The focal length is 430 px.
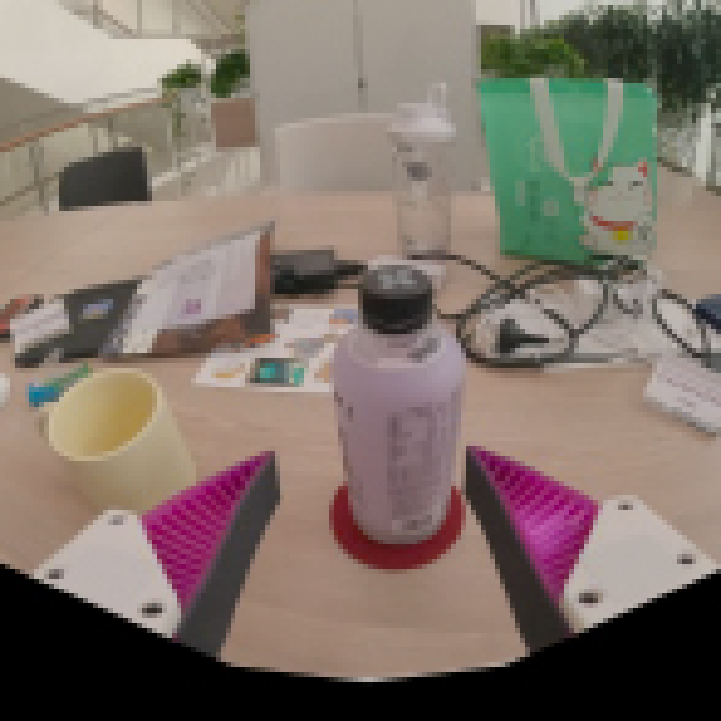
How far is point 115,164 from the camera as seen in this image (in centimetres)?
136.6

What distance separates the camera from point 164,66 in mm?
3960

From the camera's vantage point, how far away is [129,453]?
0.748 feet

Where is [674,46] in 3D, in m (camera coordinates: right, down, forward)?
(2.513, -2.326, 1.923)

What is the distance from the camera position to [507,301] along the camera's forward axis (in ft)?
1.555

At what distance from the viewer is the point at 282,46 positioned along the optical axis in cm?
234.2

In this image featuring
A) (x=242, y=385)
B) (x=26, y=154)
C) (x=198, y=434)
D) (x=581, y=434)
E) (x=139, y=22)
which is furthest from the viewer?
(x=139, y=22)

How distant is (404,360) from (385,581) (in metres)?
0.150

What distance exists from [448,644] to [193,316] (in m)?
0.423

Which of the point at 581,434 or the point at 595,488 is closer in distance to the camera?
the point at 595,488

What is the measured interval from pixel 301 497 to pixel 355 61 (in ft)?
9.598

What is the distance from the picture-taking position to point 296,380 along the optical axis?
1.300 feet

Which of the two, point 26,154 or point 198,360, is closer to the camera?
point 198,360

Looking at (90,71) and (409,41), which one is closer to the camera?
(409,41)

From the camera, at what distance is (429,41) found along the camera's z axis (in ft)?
7.209

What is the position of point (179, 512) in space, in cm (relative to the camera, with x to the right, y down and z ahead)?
(-5.1, 4.5, 10.9)

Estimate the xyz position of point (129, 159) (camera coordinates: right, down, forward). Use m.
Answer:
(-0.920, -0.749, 1.367)

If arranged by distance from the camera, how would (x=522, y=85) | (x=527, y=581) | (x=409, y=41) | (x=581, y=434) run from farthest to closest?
(x=409, y=41) > (x=522, y=85) > (x=581, y=434) > (x=527, y=581)

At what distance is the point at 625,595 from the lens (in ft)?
0.203

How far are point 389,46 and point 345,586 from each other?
2.979m

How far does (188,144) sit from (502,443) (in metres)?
3.751

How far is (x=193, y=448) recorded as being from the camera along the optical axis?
0.330 meters

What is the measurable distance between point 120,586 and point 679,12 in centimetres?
397.2
